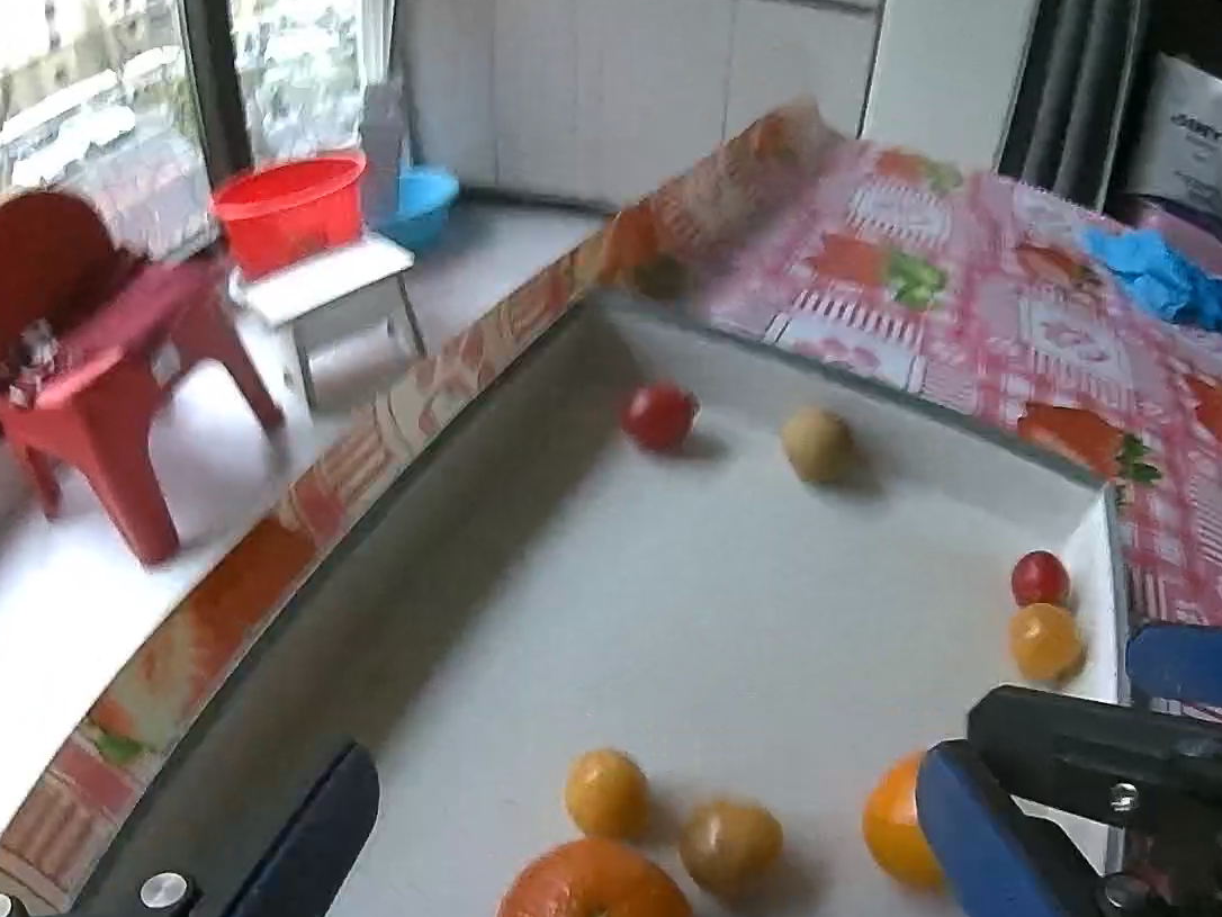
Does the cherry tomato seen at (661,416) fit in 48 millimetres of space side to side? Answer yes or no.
Yes

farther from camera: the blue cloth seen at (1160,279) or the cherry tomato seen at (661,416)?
The blue cloth

